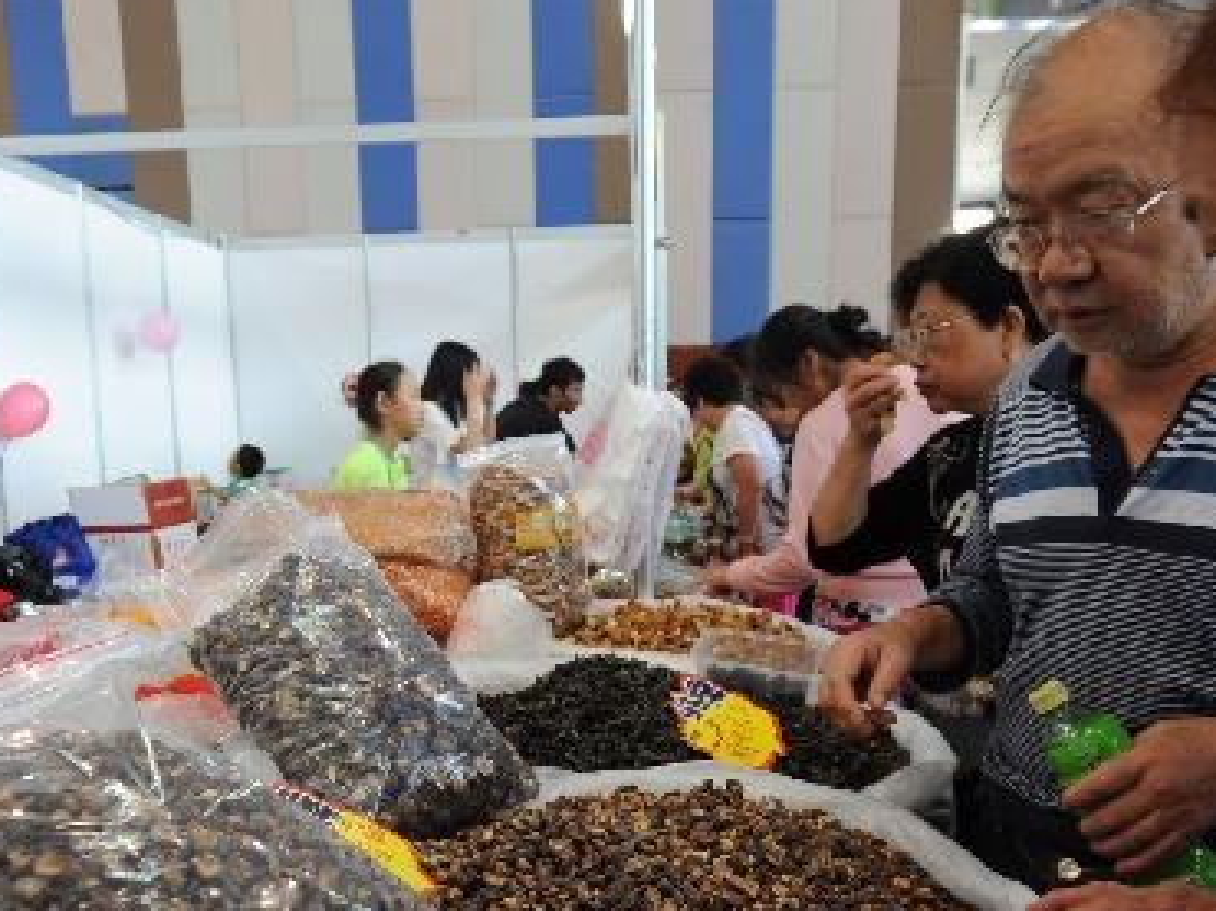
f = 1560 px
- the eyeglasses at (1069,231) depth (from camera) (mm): 1163
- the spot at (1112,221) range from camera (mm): 1150
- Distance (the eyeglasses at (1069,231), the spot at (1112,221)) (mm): 30
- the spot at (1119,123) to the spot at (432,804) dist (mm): 723
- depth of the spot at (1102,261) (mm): 1164
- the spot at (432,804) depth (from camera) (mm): 1257
